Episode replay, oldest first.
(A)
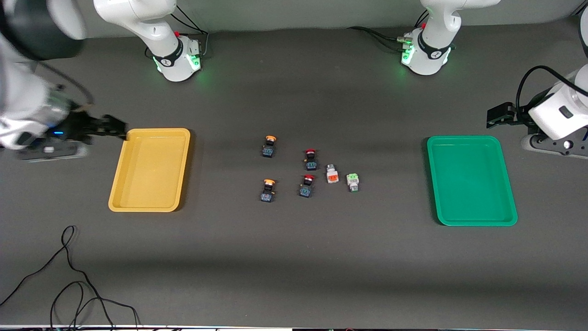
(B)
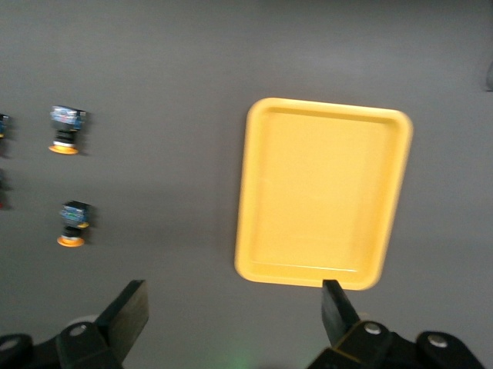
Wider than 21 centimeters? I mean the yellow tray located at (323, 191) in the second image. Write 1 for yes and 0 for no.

1

